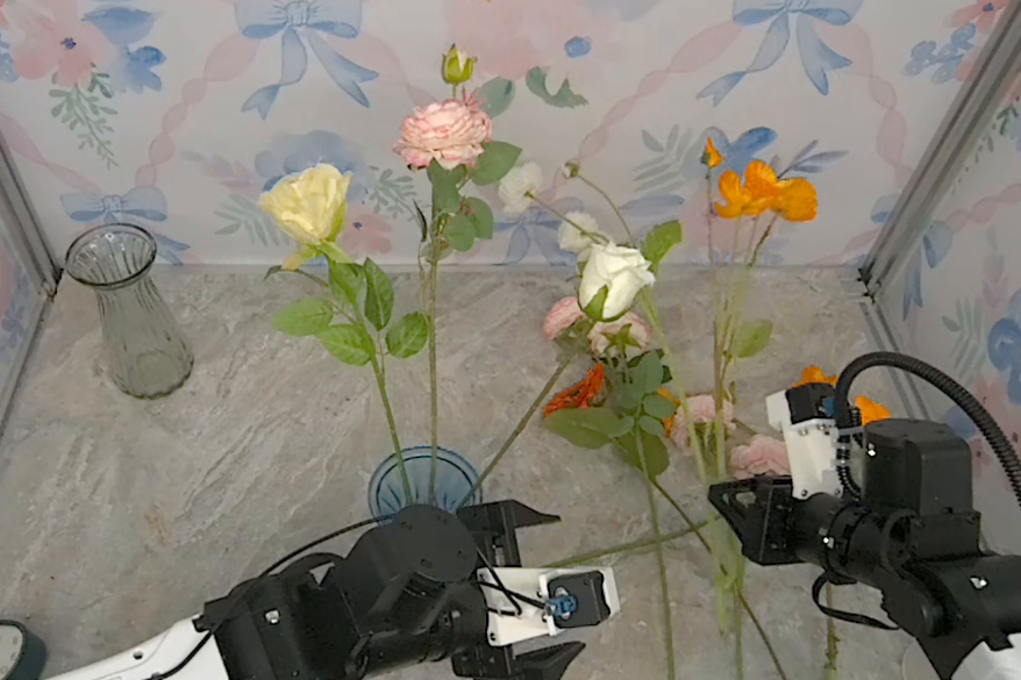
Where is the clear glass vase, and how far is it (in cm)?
(119, 260), 100.0 cm
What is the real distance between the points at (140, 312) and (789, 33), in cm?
81.3
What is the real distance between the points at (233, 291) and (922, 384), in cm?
95.4
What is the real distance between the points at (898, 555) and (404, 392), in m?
0.62
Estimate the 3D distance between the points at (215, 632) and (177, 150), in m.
0.78
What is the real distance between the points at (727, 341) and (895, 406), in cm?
41.3
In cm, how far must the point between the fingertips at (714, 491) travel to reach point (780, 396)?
12.0
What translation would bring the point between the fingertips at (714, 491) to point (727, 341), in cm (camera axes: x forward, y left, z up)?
4.4, -2.8, 13.8
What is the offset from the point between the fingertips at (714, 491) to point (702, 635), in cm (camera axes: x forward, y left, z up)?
10.9, -2.6, -16.6
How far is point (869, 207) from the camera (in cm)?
119.0
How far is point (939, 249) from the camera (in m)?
1.15
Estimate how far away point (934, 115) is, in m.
1.08
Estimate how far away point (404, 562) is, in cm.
50.3
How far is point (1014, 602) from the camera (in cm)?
53.5
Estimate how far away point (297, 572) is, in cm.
55.6
